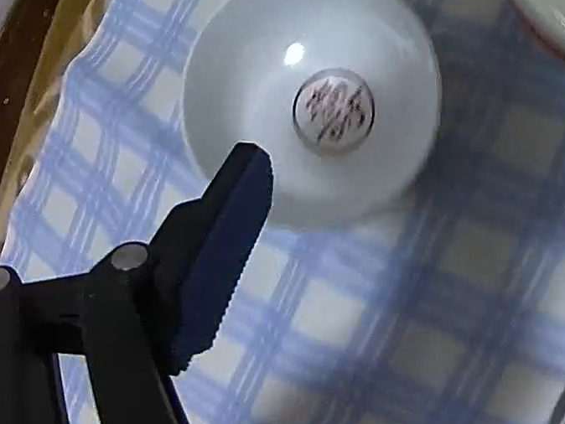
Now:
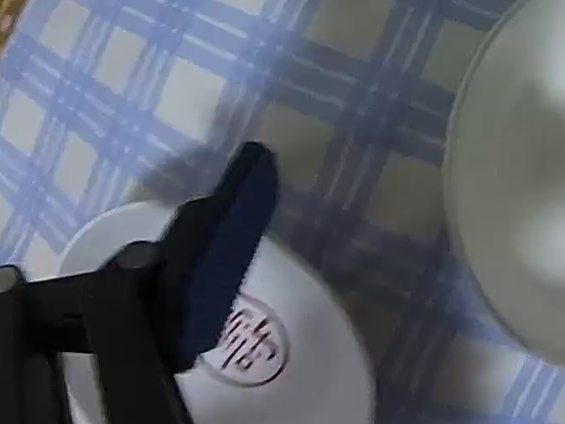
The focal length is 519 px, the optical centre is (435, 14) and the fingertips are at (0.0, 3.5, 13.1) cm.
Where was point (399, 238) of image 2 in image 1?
[468, 22]
